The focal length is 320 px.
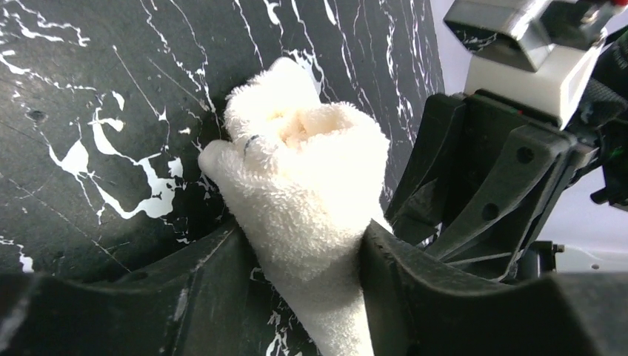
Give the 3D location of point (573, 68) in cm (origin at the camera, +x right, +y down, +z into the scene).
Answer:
(12.0, -5.1, 14.3)

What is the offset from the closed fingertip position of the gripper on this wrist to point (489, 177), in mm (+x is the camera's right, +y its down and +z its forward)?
(96, -21, 17)

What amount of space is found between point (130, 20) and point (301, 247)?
101mm

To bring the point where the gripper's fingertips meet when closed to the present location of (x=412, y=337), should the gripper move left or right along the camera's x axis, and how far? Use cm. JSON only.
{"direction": "right", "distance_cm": 2.6}

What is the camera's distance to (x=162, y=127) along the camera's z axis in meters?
0.120

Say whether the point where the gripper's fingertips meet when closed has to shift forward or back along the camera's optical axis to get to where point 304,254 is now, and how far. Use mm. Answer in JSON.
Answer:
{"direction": "back", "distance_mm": 28}

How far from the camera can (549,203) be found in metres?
0.175

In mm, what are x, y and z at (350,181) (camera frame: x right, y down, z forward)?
(15, 0, 116)

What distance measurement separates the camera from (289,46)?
0.187 m

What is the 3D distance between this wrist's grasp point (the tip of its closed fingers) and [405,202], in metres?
0.079

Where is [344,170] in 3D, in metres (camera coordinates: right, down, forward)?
(0.013, -0.004, 0.114)

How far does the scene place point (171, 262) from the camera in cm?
8.9

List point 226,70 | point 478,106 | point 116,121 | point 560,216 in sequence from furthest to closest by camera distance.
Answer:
point 560,216, point 478,106, point 226,70, point 116,121

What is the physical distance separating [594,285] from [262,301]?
5.84 inches

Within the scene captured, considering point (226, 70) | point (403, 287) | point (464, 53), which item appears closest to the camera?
point (403, 287)

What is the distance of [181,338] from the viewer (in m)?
0.072

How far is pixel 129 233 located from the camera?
0.109 meters

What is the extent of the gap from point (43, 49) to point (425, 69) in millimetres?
452

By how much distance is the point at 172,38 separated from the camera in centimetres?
12.4

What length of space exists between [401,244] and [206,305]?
0.207 feet

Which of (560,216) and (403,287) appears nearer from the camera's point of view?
(403,287)

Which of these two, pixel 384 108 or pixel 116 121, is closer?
pixel 116 121

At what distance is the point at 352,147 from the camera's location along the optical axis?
11.6cm

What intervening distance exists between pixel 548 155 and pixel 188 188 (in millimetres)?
160

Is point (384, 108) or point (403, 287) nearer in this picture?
point (403, 287)

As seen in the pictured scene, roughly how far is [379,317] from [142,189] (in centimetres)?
9.3

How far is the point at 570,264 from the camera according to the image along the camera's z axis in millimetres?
388
